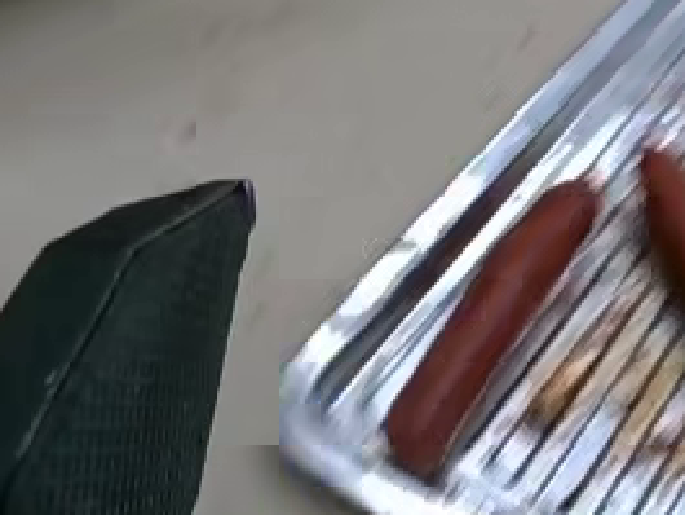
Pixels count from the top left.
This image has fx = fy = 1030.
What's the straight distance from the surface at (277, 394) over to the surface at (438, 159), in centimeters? It comes to 7.9 centimeters.
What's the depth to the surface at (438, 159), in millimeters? 269 millimeters or so.
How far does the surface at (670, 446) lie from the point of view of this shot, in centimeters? The surface at (670, 446) sits about 21.2 centimeters away.
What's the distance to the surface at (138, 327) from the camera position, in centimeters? About 7.8 centimeters.
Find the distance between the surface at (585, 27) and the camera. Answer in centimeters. 30.3 centimeters or so.
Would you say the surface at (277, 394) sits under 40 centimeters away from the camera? yes
